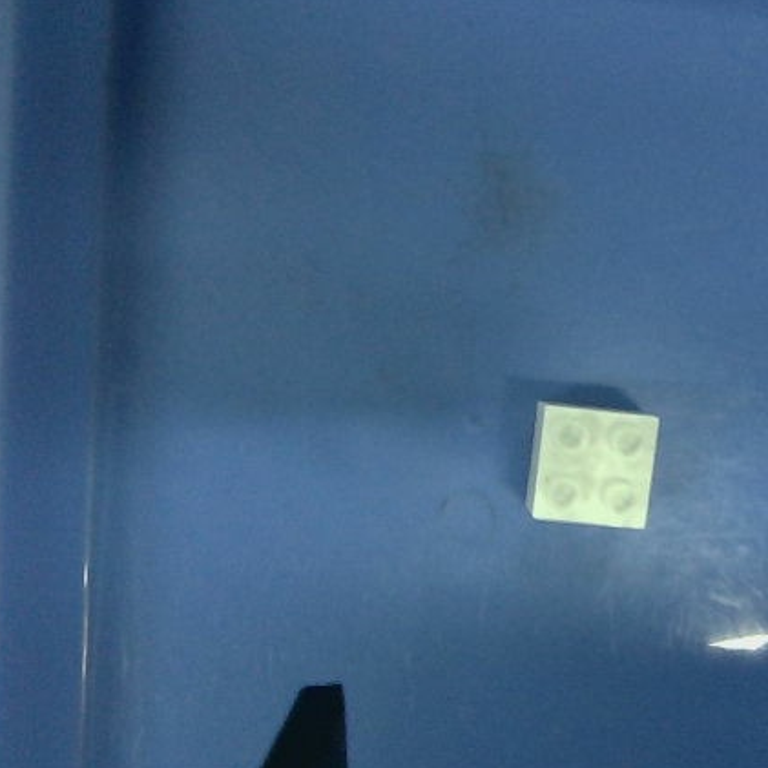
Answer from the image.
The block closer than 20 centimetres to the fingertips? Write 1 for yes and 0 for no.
1
